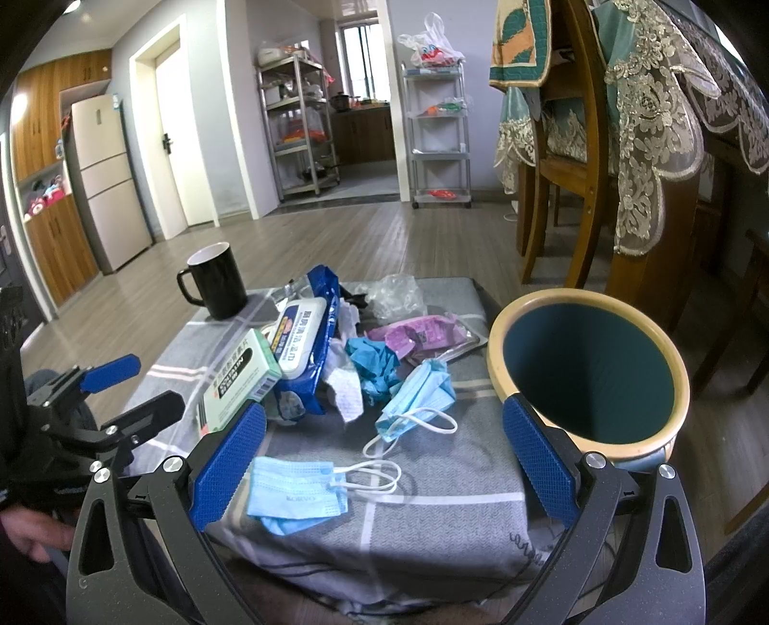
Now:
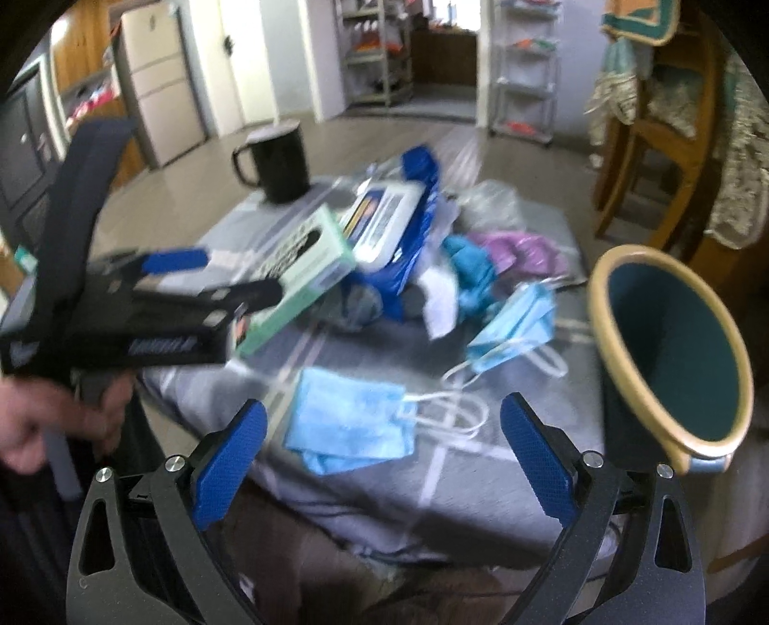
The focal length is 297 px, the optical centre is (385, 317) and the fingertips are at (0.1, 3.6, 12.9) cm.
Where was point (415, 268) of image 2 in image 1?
[323, 372]
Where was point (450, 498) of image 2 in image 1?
[384, 541]
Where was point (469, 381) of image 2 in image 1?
[387, 449]
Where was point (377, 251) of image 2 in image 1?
[296, 361]
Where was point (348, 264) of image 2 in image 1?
[274, 376]
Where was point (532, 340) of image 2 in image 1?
[430, 407]
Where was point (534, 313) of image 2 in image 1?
[429, 385]
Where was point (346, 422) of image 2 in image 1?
[291, 494]
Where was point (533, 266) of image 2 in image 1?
[432, 343]
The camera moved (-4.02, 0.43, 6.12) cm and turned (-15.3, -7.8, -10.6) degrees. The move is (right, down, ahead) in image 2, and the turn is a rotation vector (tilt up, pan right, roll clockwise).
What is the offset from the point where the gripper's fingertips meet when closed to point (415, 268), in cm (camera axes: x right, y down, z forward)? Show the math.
Same point in image 1: (323, 372)
Lens distortion: small
With the camera's turn undone = (323, 372) rotated by (15.3, 7.8, 10.6) degrees = (363, 284)
Shift in x = 363 − 415 = -52 px
Pixels from centre = 363 − 385 = -22 px
Depth = (focal length × move right − pixels from centre × move ahead) ÷ shift = (297 × (-4.02) − (-22) × 6.12) ÷ (-52) = (-1193.94 − (-134.64)) ÷ (-52) = -1059.3 ÷ (-52) = 20.4 cm
Right of the camera = (x − centre x) × depth ÷ focal length = (415 − 385) × 20.4 ÷ 297 = 2.1 cm
Down from the camera = (y − centre y) × depth ÷ focal length = (268 − 317) × 20.4 ÷ 297 = -3.4 cm
From the fingertips = (right, down, depth) − fingertips = (2.1, -3.4, 20.4) − (0.1, 3.6, 12.9) = (2.0, -7.0, 7.5) cm
Between the fingers? no
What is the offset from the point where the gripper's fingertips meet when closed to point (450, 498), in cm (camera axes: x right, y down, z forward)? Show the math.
Same point in image 1: (384, 541)
Lens distortion: too large to triangulate
Depth ≈ 15.6 cm
Right of the camera ≈ 4.0 cm
Down from the camera ≈ 11.2 cm
From the fingertips = (right, down, depth) − fingertips = (4.0, 11.2, 15.6) − (0.1, 3.6, 12.9) = (3.9, 7.6, 2.7) cm
Between the fingers? no
